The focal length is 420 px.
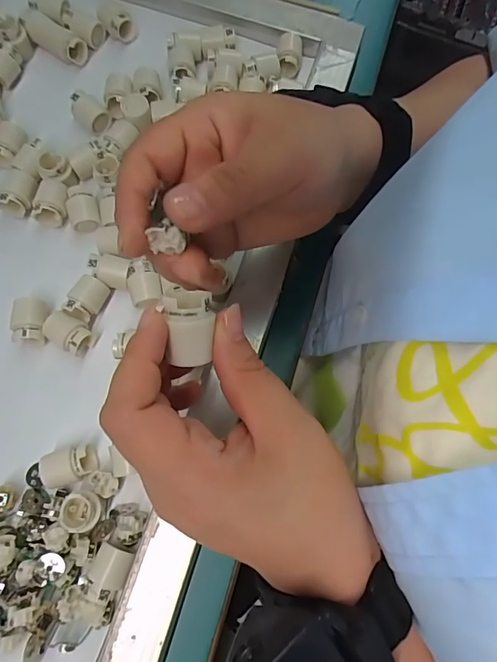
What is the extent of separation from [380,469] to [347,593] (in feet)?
0.155

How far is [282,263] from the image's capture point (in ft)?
0.877

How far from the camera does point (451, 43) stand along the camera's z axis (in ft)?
2.405

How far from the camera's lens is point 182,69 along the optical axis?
12.40 inches

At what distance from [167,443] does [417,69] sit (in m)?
0.844

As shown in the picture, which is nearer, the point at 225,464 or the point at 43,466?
the point at 225,464

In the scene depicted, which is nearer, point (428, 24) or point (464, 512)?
point (464, 512)

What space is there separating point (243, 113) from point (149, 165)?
4.7 cm

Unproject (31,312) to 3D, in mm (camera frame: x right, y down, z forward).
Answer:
(-134, -11, 258)

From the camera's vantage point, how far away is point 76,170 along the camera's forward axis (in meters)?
0.295

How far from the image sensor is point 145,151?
163 millimetres

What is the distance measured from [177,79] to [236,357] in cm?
24.8

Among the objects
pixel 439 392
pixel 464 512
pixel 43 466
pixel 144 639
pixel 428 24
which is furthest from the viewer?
pixel 428 24

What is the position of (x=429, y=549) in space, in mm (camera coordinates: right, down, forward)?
(58, 71, 135)

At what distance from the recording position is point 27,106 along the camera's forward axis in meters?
0.318

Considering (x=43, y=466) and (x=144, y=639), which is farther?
(x=43, y=466)

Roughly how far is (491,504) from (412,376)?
51mm

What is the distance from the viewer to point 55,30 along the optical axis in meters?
0.325

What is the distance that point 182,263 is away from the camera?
0.550 ft

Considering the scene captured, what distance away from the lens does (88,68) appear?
12.97 inches

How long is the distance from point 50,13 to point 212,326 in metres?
0.328

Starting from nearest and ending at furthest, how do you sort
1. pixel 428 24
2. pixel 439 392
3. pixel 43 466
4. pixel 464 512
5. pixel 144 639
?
pixel 464 512 < pixel 439 392 < pixel 144 639 < pixel 43 466 < pixel 428 24

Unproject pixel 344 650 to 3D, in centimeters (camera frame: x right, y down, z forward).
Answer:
(3.2, 10.5, 13.8)
